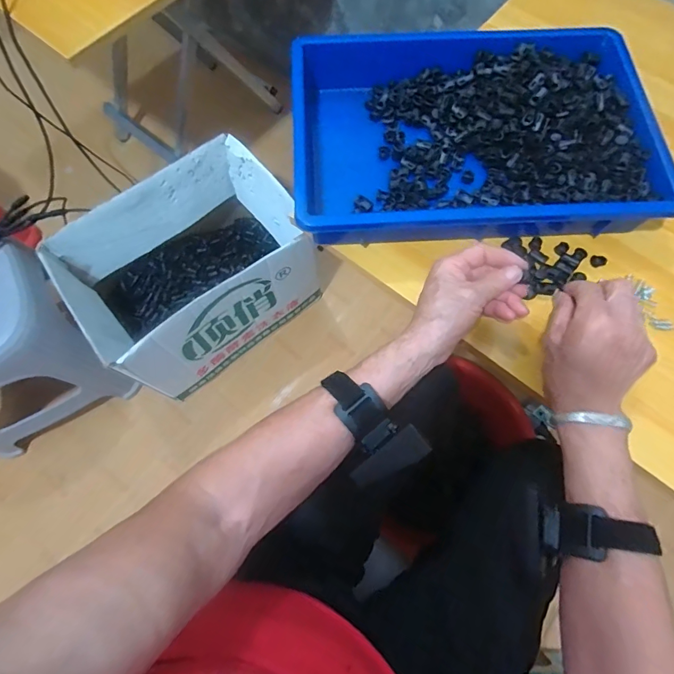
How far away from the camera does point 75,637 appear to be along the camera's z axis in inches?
7.81

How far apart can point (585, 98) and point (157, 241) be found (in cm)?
75.3

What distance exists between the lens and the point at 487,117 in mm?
454

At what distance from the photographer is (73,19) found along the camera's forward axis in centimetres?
70.5

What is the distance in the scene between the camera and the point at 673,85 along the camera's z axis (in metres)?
0.533

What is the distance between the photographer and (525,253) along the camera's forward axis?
433mm

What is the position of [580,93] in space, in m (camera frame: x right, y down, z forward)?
(0.259, -0.260, 0.439)

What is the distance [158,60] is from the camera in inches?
42.54

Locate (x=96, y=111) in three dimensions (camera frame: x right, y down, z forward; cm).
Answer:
(-61.4, -57.7, 106.9)

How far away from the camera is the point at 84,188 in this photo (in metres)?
1.185

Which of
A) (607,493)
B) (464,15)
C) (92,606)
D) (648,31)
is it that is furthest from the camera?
(464,15)

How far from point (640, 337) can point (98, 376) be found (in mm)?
858

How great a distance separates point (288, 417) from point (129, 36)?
1105mm

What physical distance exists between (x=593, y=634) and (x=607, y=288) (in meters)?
0.255

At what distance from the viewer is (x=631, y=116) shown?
432mm

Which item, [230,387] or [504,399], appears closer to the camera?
[504,399]

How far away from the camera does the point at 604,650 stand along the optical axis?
10.38 inches

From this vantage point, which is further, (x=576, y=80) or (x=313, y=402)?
(x=576, y=80)

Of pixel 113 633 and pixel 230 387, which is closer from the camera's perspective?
pixel 113 633

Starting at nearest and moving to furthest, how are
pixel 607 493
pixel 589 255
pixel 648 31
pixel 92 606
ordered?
pixel 92 606 < pixel 607 493 < pixel 589 255 < pixel 648 31

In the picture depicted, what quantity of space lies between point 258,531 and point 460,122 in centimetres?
45.9

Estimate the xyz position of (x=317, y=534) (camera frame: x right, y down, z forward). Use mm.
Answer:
(-20, 208, 451)

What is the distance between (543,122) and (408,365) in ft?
1.035
